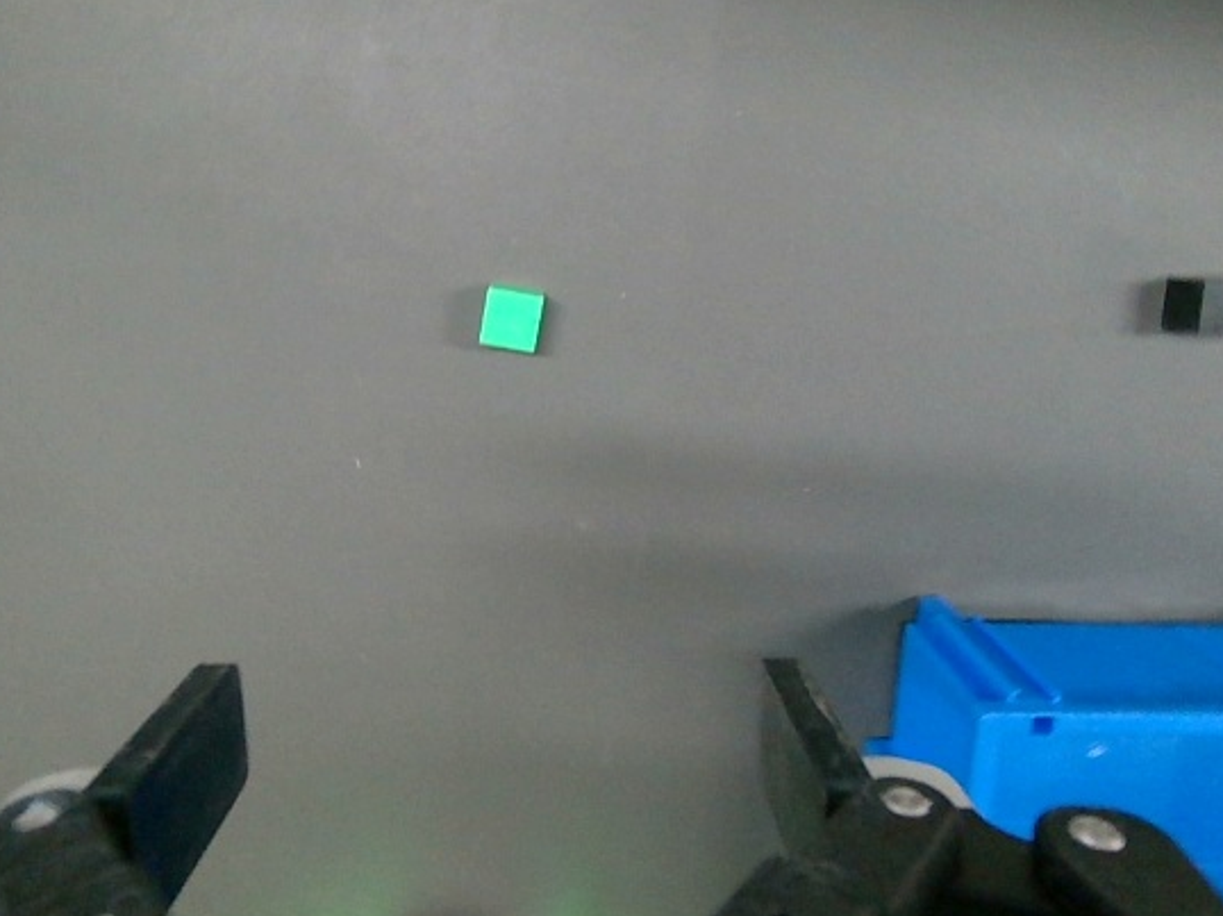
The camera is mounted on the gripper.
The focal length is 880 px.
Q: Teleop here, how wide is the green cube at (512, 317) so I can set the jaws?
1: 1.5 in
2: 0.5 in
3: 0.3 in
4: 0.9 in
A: 1
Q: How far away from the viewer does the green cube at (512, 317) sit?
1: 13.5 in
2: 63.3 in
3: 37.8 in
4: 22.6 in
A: 4
